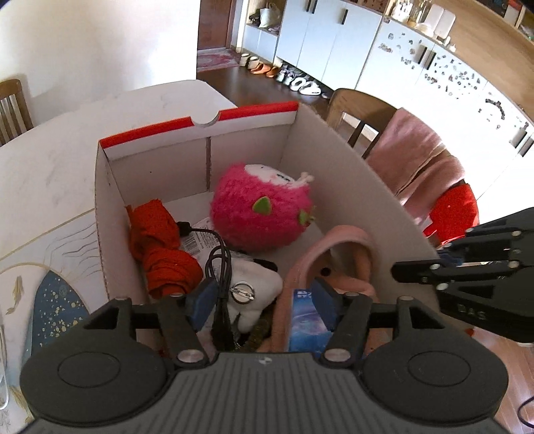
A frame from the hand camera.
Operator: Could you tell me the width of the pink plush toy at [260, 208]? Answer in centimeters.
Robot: 9.1
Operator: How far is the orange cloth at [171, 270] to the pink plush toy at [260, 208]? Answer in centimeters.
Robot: 8.6
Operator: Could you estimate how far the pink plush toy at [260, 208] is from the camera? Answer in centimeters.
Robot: 19.8
